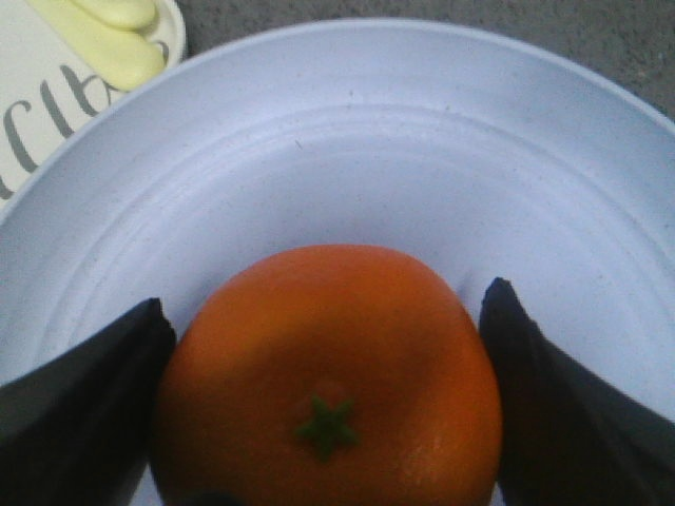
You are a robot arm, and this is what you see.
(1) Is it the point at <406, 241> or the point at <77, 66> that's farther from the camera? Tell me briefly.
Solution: The point at <77, 66> sits farther back.
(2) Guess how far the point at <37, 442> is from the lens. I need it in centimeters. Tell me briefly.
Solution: It's about 6.8 centimetres away.
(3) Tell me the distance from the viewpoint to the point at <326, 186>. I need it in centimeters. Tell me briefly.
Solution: Approximately 16.3 centimetres.
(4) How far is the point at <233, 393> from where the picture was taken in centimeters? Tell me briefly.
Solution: The depth is 8.7 centimetres.
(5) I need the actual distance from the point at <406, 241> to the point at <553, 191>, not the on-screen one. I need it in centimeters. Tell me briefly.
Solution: Straight line: 4.7 centimetres.
